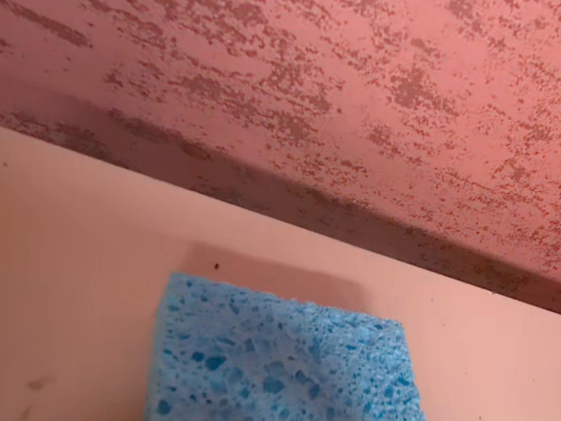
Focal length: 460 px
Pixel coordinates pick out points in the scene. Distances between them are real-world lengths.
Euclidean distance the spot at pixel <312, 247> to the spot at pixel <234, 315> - 2.4 inches
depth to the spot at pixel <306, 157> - 12.6 inches
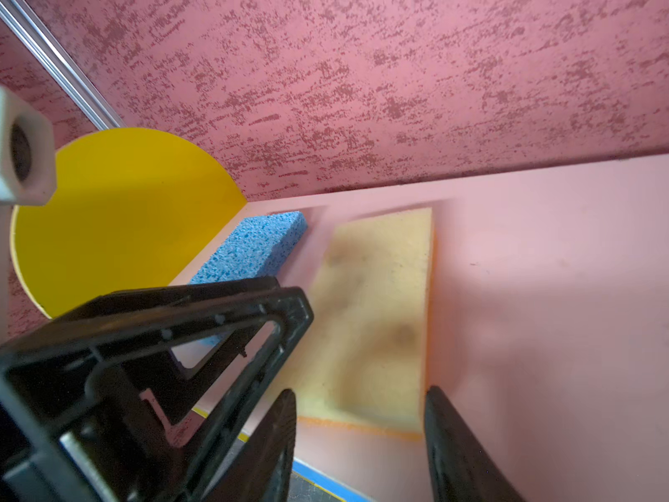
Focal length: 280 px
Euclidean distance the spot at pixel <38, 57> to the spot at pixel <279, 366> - 27.8 inches
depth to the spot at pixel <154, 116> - 20.9 inches
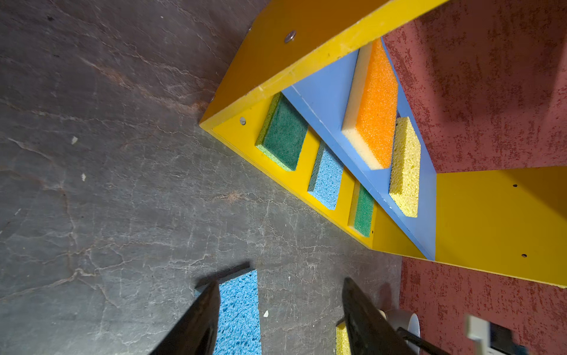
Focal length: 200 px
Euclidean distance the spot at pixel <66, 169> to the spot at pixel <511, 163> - 37.7 inches
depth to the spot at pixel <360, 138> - 7.2 inches
